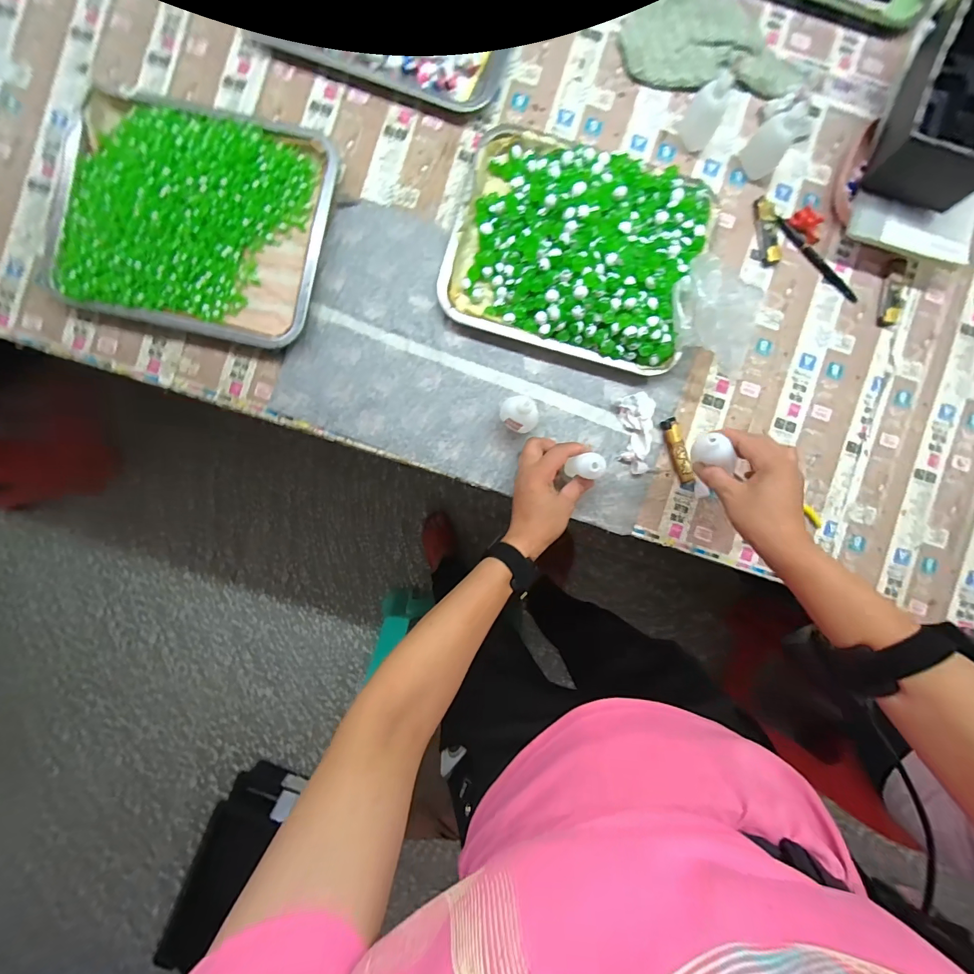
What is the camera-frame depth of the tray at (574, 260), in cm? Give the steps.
Edge pixels: (471, 178), (706, 246)
Physical span across the line of sight ≈ 28.3 cm
Span in the image = √((706 - 471)² + (246 - 178)²) = 245 px
Focal length ≈ 410 px
Distance from the camera = focal length × physical span / span in the image = 410 × 28.3 / 245 = 47.4 cm
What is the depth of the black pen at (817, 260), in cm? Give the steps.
Edge pixels: (776, 218), (855, 304)
Physical span across the line of sight ≈ 14.4 cm
Span in the image = √((855 - 776)² + (304 - 218)²) = 117 px
Distance from the camera = focal length × physical span / span in the image = 410 × 14.4 / 117 = 50.5 cm
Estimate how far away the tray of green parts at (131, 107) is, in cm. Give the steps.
Edge pixels: (54, 197), (320, 255)
Physical span across the line of sight ≈ 32.1 cm
Span in the image = √((320 - 54)² + (255 - 197)²) = 272 px
Distance from the camera = focal length × physical span / span in the image = 410 × 32.1 / 272 = 48.4 cm
